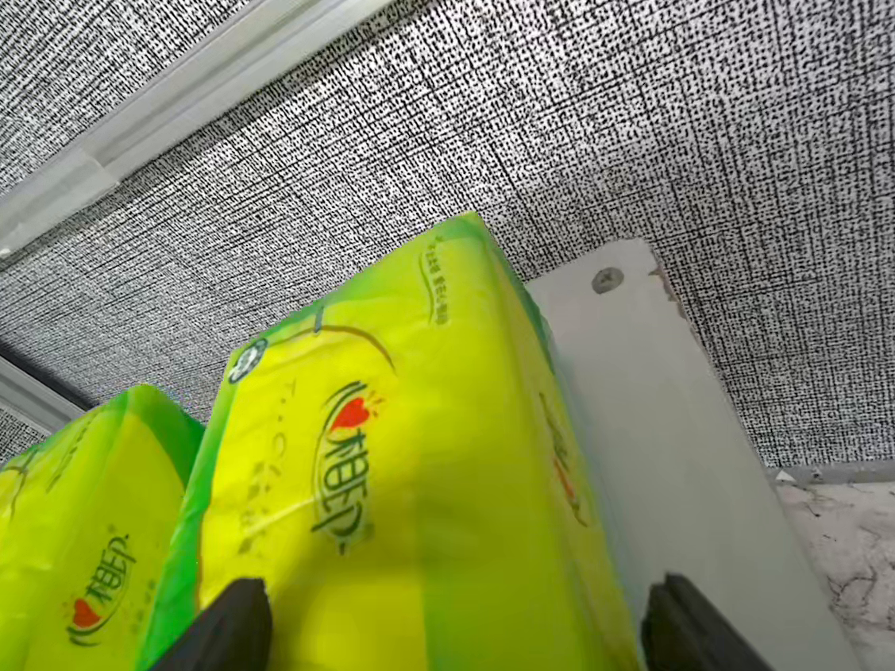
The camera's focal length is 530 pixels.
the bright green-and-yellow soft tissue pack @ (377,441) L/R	Left
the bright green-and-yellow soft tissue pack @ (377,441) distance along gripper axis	0.02 m
